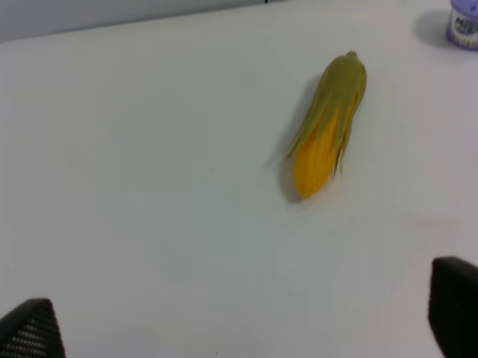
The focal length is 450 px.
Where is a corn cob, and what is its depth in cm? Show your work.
Location: (328, 127)
Opposite edges: (305, 116), (350, 135)
Size in the image = √((350 - 305)² + (135 - 116)²) = 49 px
True size ≈ 4.9 cm
Distance = focal length · true size / size in the image = 450 · 4.9 / 49 = 45.0 cm
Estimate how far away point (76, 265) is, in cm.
41.3
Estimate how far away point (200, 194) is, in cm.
45.2
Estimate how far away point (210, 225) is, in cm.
42.7
